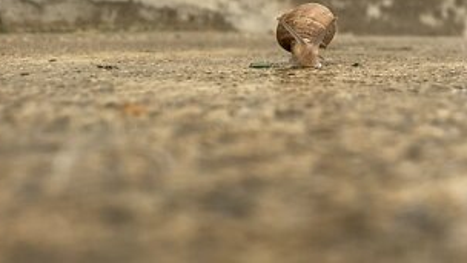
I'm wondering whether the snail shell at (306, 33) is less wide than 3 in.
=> Yes
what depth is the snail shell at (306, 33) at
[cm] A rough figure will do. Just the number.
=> 80
